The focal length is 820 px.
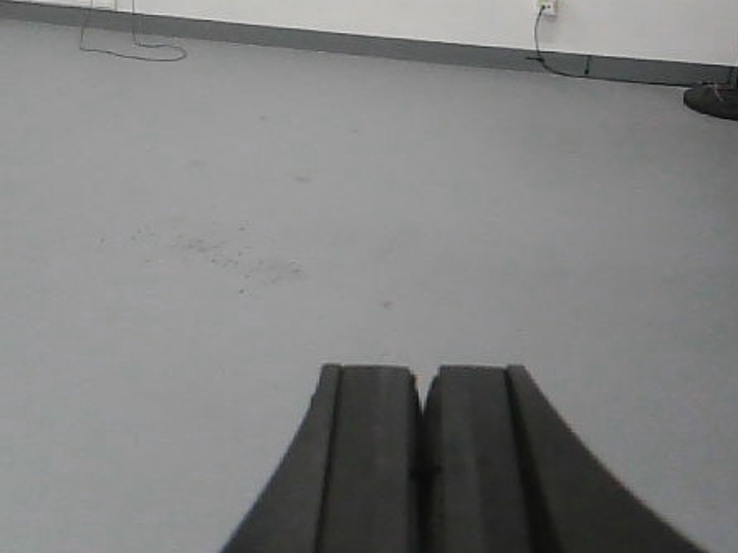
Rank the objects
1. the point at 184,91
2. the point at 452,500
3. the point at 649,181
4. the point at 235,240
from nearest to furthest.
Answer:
1. the point at 452,500
2. the point at 235,240
3. the point at 649,181
4. the point at 184,91

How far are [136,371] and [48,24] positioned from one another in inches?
116.08

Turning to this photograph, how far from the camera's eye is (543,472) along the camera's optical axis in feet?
0.35

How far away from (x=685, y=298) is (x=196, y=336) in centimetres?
110.3

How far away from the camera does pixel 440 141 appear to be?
8.952 feet

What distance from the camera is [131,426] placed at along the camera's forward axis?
60.05 inches

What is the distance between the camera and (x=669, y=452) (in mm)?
1436

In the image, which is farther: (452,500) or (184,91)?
(184,91)

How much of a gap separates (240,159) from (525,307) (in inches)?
45.10

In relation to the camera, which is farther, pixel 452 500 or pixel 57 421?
pixel 57 421

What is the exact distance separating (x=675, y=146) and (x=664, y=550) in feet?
9.28

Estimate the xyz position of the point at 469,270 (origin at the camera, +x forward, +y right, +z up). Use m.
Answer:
(1.988, 0.243, 0.013)

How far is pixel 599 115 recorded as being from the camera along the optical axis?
2.97 metres

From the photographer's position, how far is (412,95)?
10.357 ft

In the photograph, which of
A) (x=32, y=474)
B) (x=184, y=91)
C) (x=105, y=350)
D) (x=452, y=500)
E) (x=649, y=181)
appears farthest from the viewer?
(x=184, y=91)

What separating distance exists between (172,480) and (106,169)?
1368 mm

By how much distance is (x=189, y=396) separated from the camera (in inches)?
62.64

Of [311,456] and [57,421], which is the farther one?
[57,421]

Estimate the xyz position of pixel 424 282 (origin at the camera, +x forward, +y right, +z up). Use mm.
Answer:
(1945, 131, -15)

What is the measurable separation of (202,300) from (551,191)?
3.590 feet

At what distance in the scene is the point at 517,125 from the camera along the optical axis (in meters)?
2.88

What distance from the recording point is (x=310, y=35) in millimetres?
3676

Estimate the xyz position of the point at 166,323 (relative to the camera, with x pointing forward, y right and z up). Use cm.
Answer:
(180.3, -43.3, -9.9)
